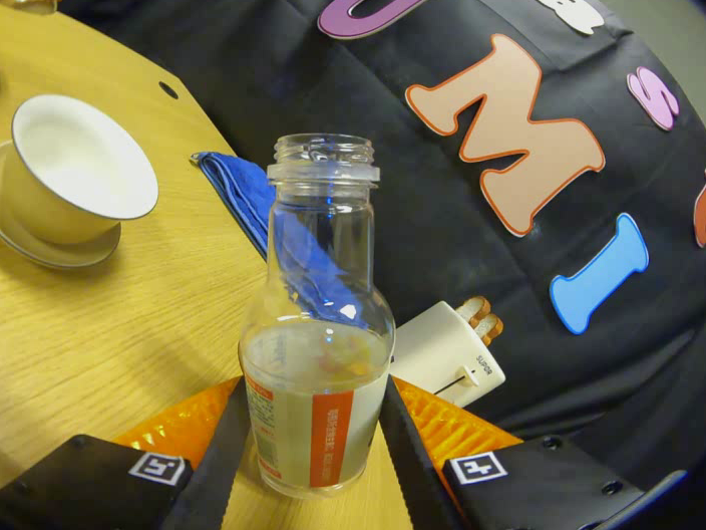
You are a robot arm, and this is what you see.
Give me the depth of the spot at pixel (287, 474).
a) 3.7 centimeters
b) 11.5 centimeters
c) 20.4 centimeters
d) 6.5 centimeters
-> b
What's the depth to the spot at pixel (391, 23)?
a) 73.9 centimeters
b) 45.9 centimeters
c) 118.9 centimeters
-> b
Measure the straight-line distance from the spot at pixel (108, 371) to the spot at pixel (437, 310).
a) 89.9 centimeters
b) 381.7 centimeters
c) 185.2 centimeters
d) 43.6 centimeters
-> d
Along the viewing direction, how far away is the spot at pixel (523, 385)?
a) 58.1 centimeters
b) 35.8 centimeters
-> a
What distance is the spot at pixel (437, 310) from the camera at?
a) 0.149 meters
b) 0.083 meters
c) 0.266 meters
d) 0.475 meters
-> d
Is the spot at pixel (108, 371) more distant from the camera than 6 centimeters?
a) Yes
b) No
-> a
